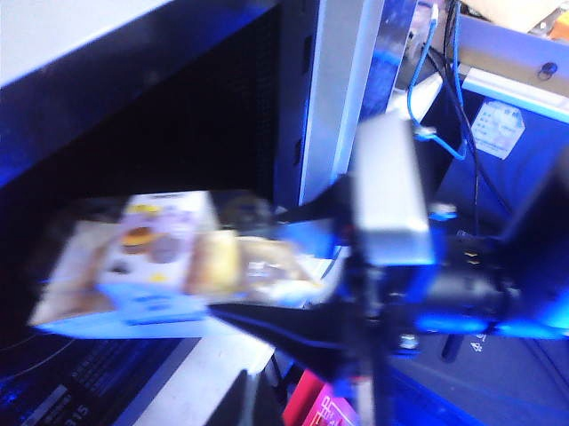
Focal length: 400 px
Given the spot at pixel (x=52, y=319) and the spot at pixel (x=490, y=381), the farther one from the lens is the spot at pixel (x=490, y=381).
The spot at pixel (x=432, y=390) lies at roughly 55.0 centimetres from the camera.
The photo places the spot at pixel (x=251, y=195) at a depth of 24.2 centimetres.
Seen from the camera, the spot at pixel (x=285, y=127) lies at a depth of 27.4 centimetres.
